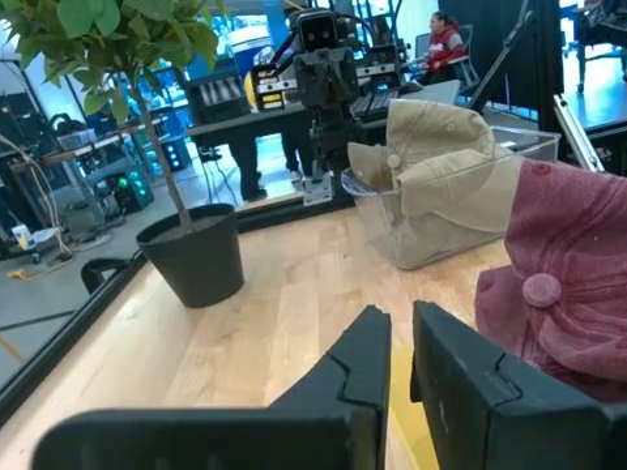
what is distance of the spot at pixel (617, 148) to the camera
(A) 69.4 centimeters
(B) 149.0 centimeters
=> (A)
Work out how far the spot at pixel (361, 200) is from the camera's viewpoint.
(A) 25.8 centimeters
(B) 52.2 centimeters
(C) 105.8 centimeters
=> (B)
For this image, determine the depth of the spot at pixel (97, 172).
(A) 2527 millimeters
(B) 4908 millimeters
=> (B)
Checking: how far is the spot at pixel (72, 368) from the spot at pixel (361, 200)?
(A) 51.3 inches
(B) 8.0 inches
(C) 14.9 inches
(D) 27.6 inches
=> (C)
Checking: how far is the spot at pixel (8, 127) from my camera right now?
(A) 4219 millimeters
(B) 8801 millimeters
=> (A)
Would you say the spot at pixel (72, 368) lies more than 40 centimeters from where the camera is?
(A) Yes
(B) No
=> (A)
